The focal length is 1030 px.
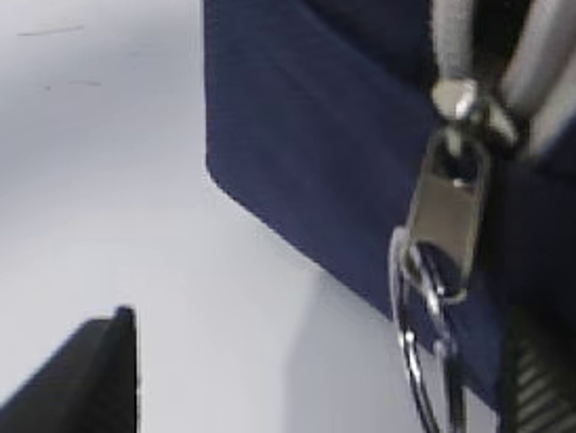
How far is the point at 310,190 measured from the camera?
160 millimetres

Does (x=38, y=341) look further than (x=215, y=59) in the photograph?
Yes

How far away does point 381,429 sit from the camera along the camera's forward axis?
196mm

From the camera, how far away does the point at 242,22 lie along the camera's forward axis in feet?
0.45

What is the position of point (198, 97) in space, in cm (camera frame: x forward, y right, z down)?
(23.6, -2.0, -2.7)

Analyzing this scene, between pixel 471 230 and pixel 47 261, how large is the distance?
0.13 m

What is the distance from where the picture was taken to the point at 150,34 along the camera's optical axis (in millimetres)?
247

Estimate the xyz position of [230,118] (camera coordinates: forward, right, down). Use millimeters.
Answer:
(168, -9, -16)

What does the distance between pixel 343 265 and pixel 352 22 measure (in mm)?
75

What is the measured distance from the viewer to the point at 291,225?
0.18 m

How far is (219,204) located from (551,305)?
0.12 meters

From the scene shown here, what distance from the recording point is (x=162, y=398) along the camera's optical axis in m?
0.20

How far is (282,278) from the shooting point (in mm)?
213

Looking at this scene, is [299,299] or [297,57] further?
[299,299]

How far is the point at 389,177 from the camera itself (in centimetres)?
13.0

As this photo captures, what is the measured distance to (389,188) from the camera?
132mm

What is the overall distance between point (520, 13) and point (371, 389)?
12.2 centimetres

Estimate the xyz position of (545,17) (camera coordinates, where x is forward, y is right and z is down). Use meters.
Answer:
(0.082, 0.021, -0.016)

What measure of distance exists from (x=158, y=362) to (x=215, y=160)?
44 millimetres

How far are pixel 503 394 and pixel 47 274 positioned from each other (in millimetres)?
127

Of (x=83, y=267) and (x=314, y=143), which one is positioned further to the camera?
(x=83, y=267)
